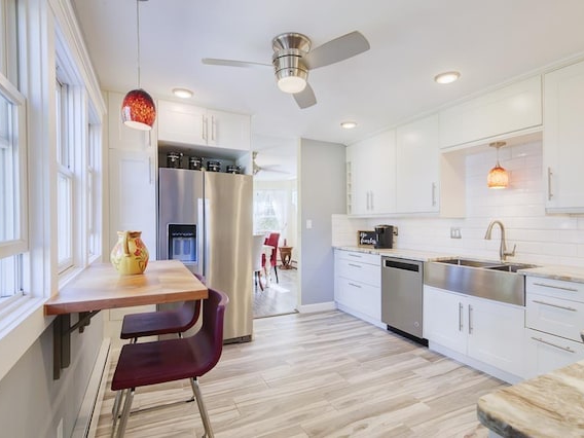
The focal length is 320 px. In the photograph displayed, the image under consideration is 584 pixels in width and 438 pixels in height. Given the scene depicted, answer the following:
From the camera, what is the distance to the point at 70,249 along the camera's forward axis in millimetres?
1843

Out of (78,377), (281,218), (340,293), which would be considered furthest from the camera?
(281,218)

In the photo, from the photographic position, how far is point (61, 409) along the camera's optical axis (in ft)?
4.54

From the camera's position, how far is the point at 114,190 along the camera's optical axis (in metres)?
2.81

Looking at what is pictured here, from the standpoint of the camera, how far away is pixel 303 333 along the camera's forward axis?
3420 mm

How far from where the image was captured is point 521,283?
86.8 inches

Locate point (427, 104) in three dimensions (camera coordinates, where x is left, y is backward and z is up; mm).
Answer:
(-1278, -2961, 1082)

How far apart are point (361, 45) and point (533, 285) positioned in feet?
6.37

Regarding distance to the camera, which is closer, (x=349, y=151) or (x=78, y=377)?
(x=78, y=377)

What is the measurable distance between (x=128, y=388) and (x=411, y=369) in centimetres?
219

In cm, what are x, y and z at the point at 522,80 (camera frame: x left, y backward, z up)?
(-175, -237, 105)

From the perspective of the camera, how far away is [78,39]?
1617 mm

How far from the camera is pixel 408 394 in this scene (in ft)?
7.21

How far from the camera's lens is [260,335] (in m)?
3.38

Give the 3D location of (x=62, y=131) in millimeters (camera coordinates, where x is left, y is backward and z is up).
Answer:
(1343, -1879, 514)

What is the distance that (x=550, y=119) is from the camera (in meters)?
2.21

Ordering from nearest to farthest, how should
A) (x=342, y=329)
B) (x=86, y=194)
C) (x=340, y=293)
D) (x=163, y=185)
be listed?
(x=86, y=194) → (x=163, y=185) → (x=342, y=329) → (x=340, y=293)

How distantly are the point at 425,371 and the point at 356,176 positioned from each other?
2.53 metres

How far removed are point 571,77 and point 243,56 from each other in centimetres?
222

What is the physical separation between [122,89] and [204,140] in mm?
780

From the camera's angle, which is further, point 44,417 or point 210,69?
point 210,69

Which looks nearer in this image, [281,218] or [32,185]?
[32,185]

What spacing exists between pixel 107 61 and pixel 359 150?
2972 millimetres
